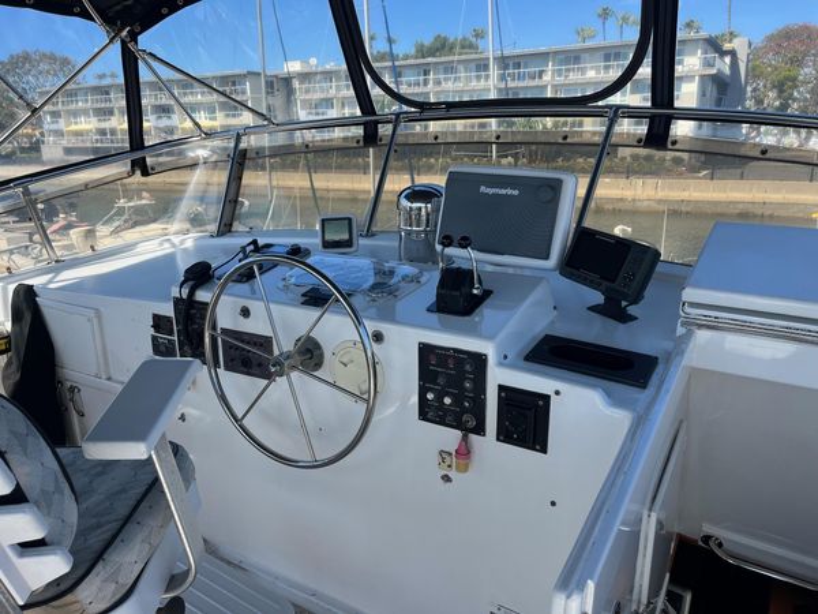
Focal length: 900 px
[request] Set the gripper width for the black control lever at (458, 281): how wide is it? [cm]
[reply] 11.3 centimeters
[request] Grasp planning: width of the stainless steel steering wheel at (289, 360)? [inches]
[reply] 23.3 inches
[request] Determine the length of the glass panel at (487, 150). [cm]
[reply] 86.8 centimeters
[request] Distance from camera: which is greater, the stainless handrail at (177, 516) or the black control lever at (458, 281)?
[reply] the black control lever
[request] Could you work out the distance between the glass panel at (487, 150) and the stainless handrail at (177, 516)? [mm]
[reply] 2267 millimeters
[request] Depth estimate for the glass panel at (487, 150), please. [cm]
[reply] 379.5 centimeters
